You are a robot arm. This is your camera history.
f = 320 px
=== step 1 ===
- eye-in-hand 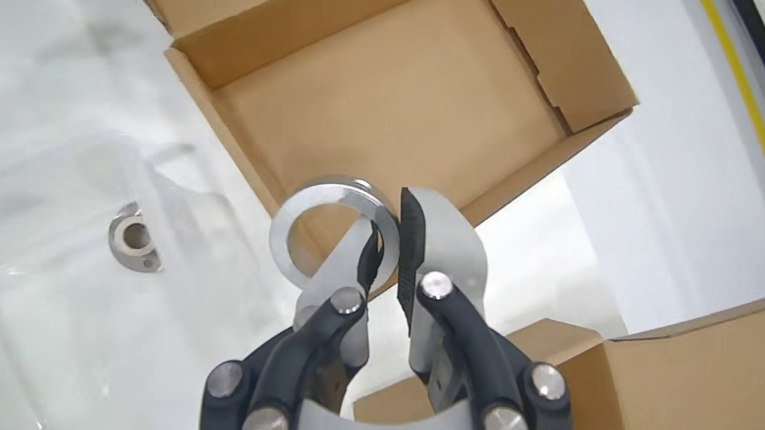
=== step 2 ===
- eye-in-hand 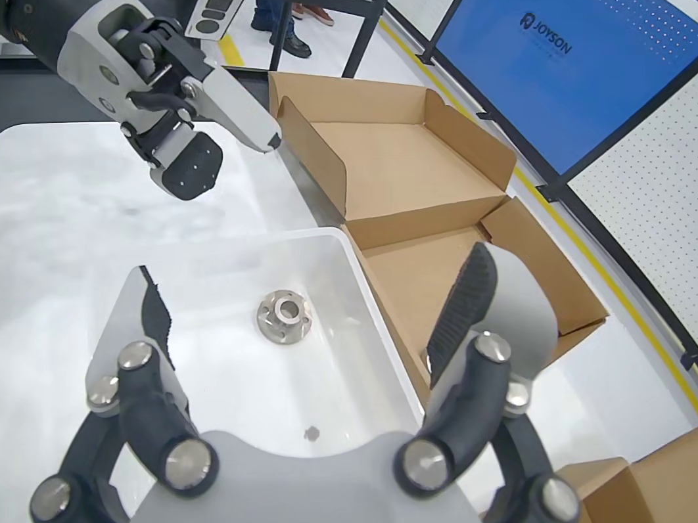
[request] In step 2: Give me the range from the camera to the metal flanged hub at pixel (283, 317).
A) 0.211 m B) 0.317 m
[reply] B)
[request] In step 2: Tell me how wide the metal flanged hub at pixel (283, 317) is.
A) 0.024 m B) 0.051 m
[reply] B)
